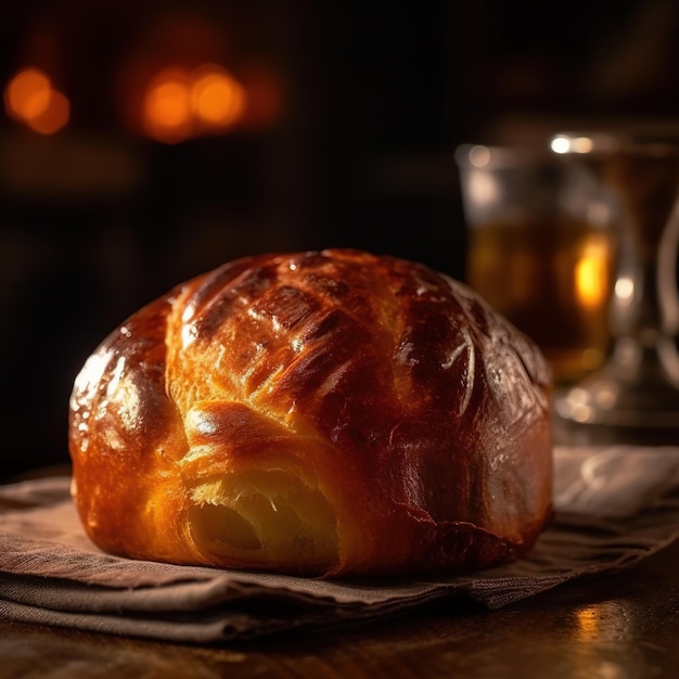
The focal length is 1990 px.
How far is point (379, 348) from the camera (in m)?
0.724
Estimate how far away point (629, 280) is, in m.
1.042
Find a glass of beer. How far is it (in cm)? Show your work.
Pixel: (542, 251)
Opposite edges: (499, 146), (590, 370)
Size in pixels = √((590 − 499)² + (370 − 146)²) = 242 px
Actual size ≈ 12.5 cm
Distance from the camera = focal length × actual size ÷ size in pixels = 1990 × 12.5 ÷ 242 = 102.8 cm
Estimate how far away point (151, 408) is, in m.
0.728
